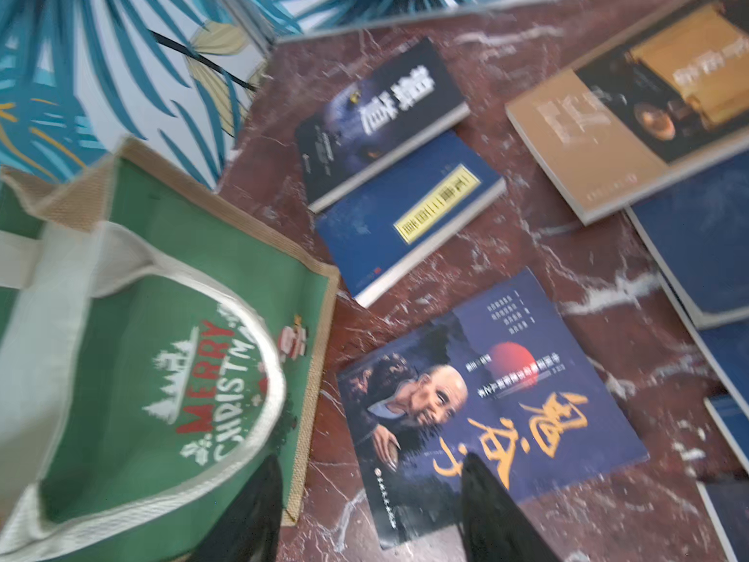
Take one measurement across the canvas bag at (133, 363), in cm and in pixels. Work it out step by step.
Real size ≈ 19.5 cm
Endpoints: (96, 166), (163, 514)
Size in the image = √((163 - 96)² + (514 - 166)²) = 354 px
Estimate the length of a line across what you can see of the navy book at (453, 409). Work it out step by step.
Real size ≈ 20.9 cm
Endpoints: (354, 444), (589, 363)
Size in the image = √((589 - 354)² + (444 - 363)²) = 249 px
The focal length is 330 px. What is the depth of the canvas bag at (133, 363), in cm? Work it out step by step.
Depth = focal length × real size / size in the image = 330 × 19.5 / 354 = 18.2 cm
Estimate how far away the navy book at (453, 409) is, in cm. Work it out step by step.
Depth = focal length × real size / size in the image = 330 × 20.9 / 249 = 27.7 cm
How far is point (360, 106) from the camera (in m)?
0.425
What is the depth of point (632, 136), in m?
0.272
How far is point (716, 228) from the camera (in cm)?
23.6
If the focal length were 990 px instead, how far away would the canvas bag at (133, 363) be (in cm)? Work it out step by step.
Depth = focal length × real size / size in the image = 990 × 19.5 / 354 = 54.5 cm
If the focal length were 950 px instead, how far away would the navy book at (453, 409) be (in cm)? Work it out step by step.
Depth = focal length × real size / size in the image = 950 × 20.9 / 249 = 79.7 cm
